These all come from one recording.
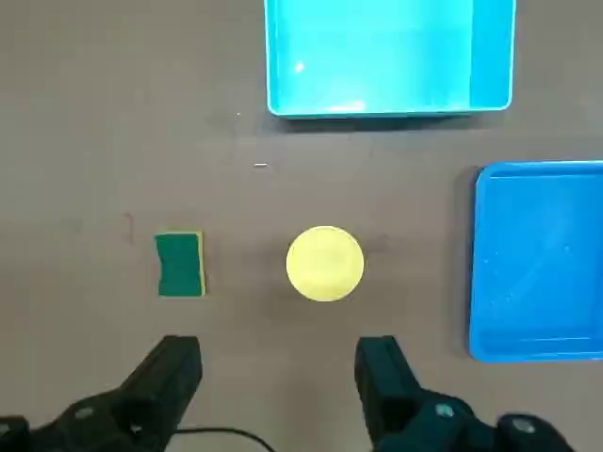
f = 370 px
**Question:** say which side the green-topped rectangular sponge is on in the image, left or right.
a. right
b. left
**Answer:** b

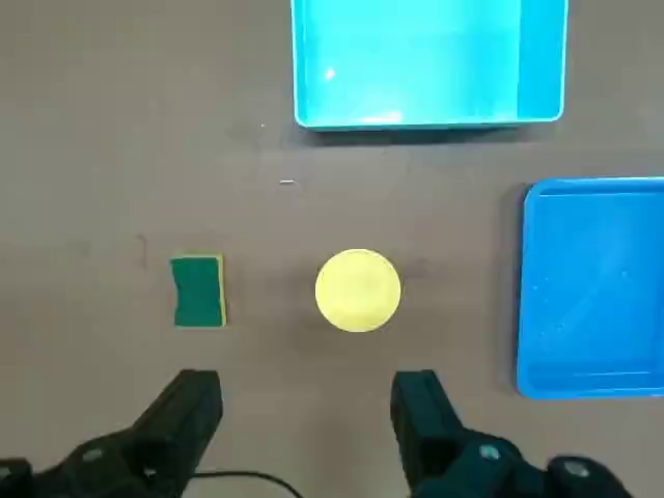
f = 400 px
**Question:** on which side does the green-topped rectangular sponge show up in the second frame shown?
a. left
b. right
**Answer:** a

